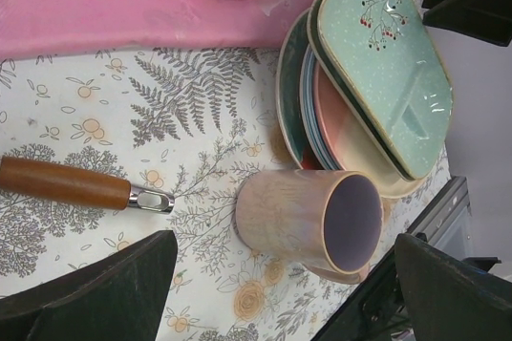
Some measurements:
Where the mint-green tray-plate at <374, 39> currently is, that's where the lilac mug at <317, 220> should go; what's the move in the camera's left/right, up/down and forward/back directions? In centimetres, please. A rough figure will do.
Right 6 centimetres / up 17 centimetres / forward 7 centimetres.

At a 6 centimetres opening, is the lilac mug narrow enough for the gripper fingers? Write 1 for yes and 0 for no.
0

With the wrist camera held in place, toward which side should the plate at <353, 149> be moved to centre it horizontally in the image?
Left.

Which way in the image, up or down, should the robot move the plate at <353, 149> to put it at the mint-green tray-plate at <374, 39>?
Up.

